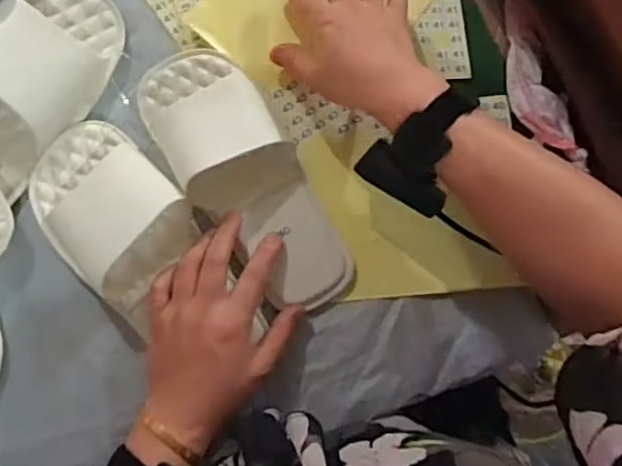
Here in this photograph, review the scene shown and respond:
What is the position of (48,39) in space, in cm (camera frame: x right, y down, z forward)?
(-21.5, -15.9, 47.8)

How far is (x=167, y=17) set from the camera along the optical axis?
0.53 m

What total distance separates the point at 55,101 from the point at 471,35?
363mm

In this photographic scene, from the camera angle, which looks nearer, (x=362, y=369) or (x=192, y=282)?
(x=192, y=282)

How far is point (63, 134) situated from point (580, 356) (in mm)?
404

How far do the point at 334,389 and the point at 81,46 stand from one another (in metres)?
0.35

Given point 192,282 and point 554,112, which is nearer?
point 192,282

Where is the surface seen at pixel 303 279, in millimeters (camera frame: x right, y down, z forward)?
(-8, 35, 507)

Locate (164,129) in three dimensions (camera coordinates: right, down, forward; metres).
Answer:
(-0.120, -0.086, 0.495)

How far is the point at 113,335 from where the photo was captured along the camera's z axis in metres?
0.50

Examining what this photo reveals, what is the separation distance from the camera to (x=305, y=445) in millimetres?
369

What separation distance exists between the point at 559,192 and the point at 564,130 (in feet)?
0.49

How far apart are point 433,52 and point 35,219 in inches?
14.45

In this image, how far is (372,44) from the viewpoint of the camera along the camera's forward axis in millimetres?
458

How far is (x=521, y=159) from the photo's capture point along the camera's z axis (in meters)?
0.42

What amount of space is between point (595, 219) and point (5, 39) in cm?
44.3

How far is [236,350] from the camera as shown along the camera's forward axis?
1.506 ft

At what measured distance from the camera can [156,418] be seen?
45.5 cm

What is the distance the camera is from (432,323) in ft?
1.70

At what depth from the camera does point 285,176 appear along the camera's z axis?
0.51 metres
